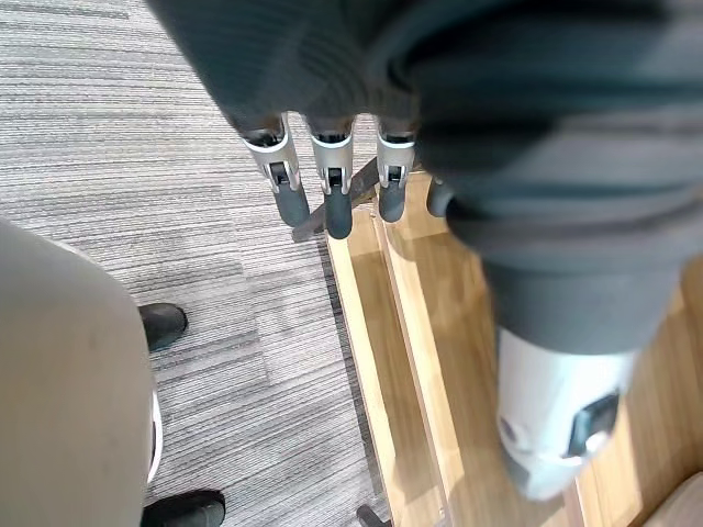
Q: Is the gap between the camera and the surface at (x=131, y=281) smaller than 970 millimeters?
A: Yes.
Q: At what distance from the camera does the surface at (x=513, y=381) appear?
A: 67 millimeters.
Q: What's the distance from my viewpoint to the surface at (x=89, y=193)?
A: 471 millimeters.
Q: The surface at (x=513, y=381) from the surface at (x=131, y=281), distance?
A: 553 millimeters.
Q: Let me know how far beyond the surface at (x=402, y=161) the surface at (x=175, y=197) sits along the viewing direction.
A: 375 millimeters.
